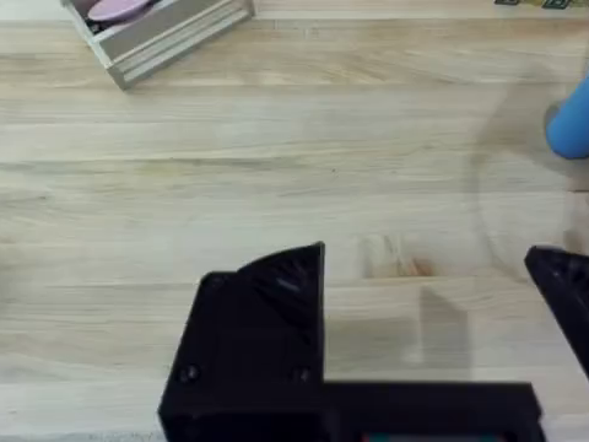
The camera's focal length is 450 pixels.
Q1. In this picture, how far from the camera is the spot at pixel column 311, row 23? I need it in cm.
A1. The depth is 55.5 centimeters.

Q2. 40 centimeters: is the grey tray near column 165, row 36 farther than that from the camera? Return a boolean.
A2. true

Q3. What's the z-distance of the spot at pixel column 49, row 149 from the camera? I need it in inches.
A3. 20.5 inches.

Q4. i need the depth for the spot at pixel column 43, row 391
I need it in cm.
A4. It's 44.4 centimeters away.

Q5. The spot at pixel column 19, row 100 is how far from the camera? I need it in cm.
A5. I'd estimate 54.3 centimeters.

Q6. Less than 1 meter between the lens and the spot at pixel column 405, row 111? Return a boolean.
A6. true

